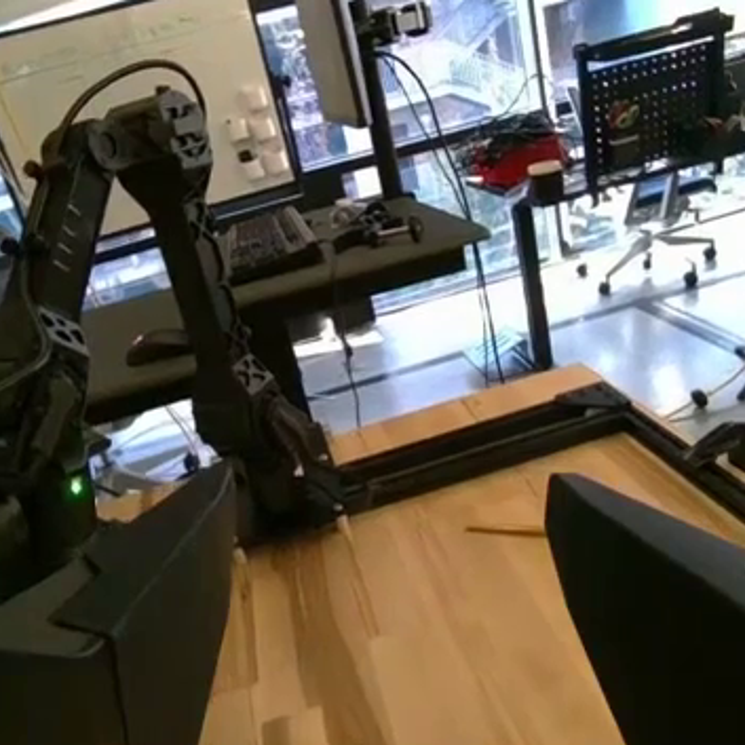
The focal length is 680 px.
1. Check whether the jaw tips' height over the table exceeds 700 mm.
No.
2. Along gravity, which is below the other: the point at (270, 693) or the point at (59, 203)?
The point at (270, 693).
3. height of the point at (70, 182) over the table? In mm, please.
380 mm.
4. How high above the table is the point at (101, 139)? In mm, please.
400 mm.
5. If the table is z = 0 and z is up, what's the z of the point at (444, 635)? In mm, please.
0 mm.
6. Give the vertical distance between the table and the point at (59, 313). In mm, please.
306 mm.
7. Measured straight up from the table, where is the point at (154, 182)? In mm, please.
358 mm.
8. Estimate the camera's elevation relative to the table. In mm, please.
396 mm.
